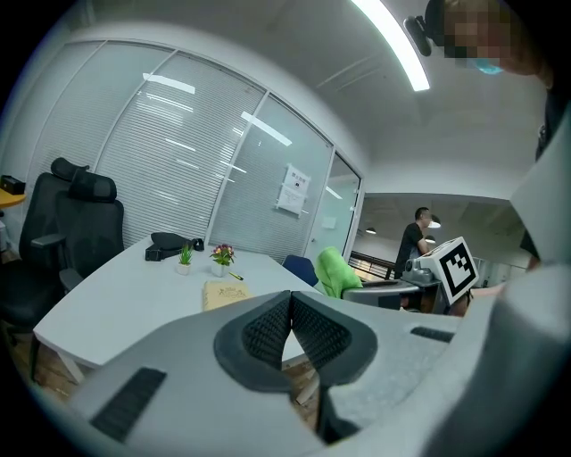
**What's the depth to the book at 223,293 (cm)? Answer in JSON.**
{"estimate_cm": 38.7}

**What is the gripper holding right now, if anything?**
The gripper isn't holding anything.

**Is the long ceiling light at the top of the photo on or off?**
The ceiling light is on.

**Where along the depth axis is the spot at 375,319, counting from the camera (cm)? Answer in JSON.**
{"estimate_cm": 5.6}

**Of the spot at 321,144 and the spot at 374,290, which is a longer way from the camera? Answer in JSON.**
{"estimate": "spot at 321,144"}

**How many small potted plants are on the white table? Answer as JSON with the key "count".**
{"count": 2}

